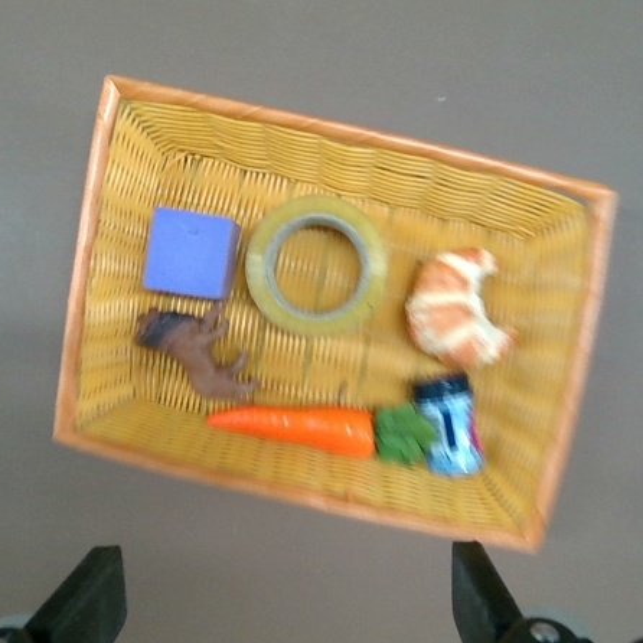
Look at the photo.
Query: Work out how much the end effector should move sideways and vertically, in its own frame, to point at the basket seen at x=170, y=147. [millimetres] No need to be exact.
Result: left: 116 mm and up: 191 mm
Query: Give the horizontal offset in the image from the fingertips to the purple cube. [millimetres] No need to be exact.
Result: left: 87 mm
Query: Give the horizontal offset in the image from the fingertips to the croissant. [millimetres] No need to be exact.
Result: right: 114 mm
